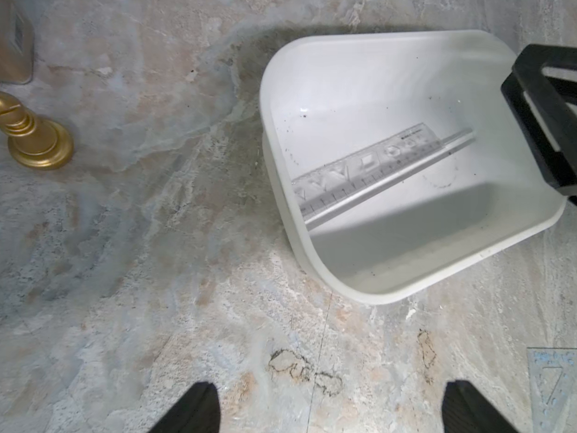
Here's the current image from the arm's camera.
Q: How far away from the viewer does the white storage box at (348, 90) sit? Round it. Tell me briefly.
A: Looks like 26 centimeters.
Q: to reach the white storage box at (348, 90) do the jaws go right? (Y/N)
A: Y.
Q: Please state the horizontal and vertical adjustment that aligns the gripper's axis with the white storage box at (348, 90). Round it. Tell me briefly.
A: Go 1 centimeter right and 6 centimeters up.
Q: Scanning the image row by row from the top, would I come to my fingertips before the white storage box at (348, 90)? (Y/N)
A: N.
